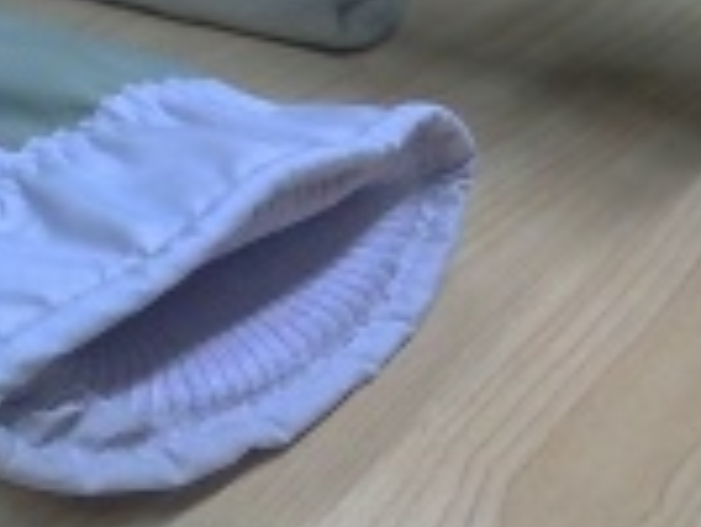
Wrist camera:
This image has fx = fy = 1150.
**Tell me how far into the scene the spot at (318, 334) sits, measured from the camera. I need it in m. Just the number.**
0.209

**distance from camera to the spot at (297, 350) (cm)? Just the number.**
20.6

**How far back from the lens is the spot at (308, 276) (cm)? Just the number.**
21.4

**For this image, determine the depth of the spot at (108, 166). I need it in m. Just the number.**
0.205

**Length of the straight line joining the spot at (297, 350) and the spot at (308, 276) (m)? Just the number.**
0.016

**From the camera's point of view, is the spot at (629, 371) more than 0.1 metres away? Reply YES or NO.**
YES

